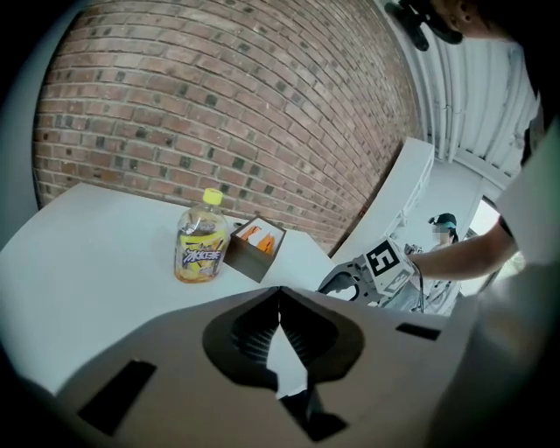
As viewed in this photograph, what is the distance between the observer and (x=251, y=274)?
0.337 metres

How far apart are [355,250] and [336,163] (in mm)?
819

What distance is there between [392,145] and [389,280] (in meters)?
1.320

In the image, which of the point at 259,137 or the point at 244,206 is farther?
the point at 244,206

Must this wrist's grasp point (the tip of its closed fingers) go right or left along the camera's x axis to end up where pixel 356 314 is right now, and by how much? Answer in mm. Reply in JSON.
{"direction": "right", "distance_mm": 30}

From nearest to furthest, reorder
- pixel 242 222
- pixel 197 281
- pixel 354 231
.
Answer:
pixel 197 281, pixel 242 222, pixel 354 231

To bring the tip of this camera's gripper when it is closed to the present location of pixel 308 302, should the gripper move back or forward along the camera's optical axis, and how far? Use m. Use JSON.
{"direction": "back", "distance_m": 0.037}

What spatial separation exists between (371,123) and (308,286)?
102.6 cm

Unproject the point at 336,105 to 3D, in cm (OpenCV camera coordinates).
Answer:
(28.4, -58.5, 49.6)

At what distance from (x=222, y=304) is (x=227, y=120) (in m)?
0.543

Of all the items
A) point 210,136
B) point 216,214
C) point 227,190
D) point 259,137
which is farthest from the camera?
point 227,190

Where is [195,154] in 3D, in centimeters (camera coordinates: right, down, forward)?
(-30.2, -24.9, 40.0)

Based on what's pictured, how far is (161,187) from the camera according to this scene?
396mm

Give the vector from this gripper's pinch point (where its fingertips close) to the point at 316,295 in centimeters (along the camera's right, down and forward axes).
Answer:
(1.8, -0.3, -2.6)

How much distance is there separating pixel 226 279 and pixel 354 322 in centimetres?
31.9

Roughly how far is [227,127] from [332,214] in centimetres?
86.9

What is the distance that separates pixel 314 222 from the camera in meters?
0.926

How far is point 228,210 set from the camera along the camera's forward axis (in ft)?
1.924

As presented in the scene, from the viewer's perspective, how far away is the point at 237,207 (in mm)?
599

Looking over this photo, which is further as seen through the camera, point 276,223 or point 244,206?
point 276,223

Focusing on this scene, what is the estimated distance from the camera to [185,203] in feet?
1.562

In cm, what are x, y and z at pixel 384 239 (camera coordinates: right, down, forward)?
(19.3, 3.0, 20.4)

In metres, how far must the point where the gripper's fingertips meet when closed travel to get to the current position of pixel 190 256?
0.184

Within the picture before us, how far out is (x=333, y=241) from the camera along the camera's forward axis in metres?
1.244

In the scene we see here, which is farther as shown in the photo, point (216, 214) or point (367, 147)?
point (367, 147)

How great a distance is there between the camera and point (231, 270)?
33.4cm

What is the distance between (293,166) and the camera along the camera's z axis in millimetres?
606
